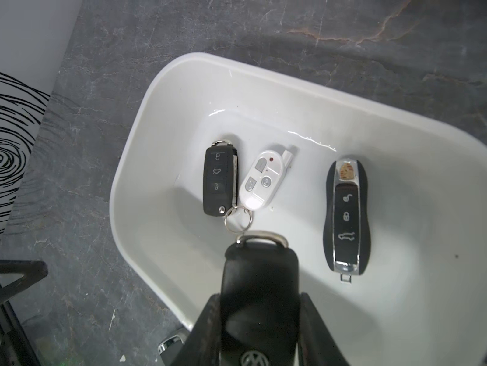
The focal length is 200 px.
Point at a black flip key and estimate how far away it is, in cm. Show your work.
Position in the image: (219, 182)
Edges: (203, 178), (238, 179)
Span in pixels = sqrt((238 - 203)^2 + (179 - 178)^2) = 35 px
Physical span ≈ 3.5 cm
Depth = focal length * physical span / span in pixels = 200 * 3.5 / 35 = 20.0 cm
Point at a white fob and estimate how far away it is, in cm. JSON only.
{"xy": [264, 181], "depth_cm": 18.2}
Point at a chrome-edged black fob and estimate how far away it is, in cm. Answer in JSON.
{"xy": [347, 218], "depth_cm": 14.6}
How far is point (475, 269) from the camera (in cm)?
9.3
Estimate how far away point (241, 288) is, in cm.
8.2
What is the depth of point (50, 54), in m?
0.401
